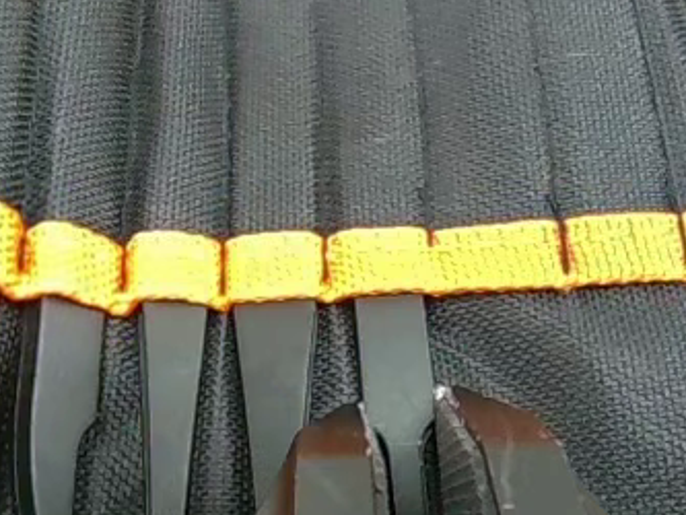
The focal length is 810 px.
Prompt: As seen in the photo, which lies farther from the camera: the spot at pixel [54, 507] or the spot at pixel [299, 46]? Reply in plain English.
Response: The spot at pixel [299, 46].

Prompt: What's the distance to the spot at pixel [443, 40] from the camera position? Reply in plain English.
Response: I'd estimate 12.5 cm.

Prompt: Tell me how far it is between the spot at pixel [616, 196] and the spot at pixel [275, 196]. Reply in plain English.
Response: Looks like 4.5 cm.

